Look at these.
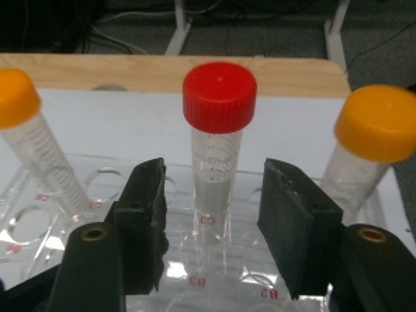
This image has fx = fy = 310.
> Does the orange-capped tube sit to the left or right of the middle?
right
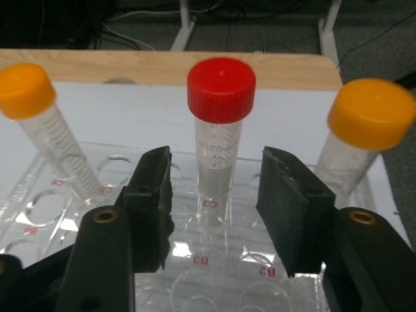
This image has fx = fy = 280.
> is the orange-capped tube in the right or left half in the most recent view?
right
